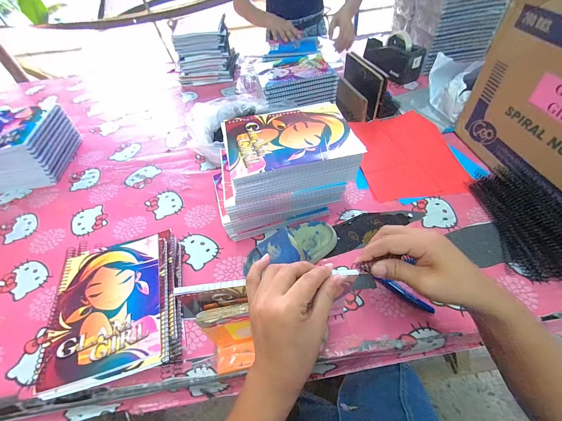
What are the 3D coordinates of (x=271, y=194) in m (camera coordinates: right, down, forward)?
(-0.015, -0.025, 0.413)

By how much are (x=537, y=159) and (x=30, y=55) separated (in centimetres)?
239.8

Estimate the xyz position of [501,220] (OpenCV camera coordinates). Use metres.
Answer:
(0.392, 0.017, 0.470)

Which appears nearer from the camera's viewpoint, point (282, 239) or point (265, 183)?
point (265, 183)

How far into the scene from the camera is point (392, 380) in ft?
1.74

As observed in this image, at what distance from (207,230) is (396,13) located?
3.588 feet

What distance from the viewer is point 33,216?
601mm

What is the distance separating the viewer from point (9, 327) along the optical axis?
0.43 meters

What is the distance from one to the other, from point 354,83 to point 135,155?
0.66 meters

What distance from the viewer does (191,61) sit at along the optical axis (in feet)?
2.96

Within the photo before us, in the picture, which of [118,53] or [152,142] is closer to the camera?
[152,142]

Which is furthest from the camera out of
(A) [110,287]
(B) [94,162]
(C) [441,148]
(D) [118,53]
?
(D) [118,53]

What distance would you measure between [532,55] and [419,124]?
25.3cm

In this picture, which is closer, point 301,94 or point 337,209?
point 337,209

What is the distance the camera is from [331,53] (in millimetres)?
1064

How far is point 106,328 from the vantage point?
0.36m

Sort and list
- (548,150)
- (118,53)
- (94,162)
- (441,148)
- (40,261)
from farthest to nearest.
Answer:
1. (118,53)
2. (94,162)
3. (441,148)
4. (40,261)
5. (548,150)

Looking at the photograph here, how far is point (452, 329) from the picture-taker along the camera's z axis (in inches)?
14.77

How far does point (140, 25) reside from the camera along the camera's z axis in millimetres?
1497

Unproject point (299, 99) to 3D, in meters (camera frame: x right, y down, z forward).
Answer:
(0.048, -0.288, 0.686)

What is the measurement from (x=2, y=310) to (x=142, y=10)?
168.0 centimetres

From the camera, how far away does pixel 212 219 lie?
549 millimetres

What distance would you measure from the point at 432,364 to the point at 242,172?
3.853ft
